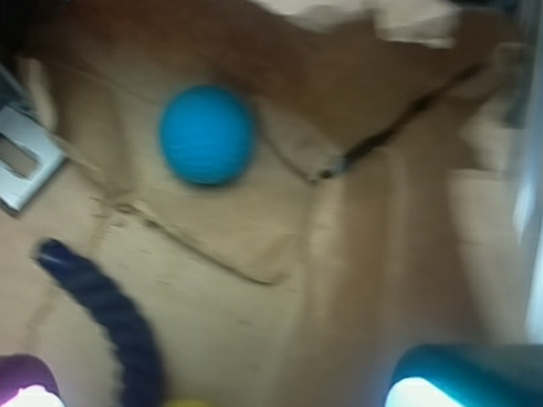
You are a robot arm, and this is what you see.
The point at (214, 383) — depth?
Approx. 17.1 centimetres.
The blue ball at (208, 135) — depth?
Approx. 17.1 centimetres.
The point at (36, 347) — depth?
Approx. 16.1 centimetres.
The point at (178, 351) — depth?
Approx. 17.3 centimetres.
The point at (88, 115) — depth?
Approx. 18.1 centimetres.
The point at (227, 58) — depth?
Approx. 18.4 centimetres.
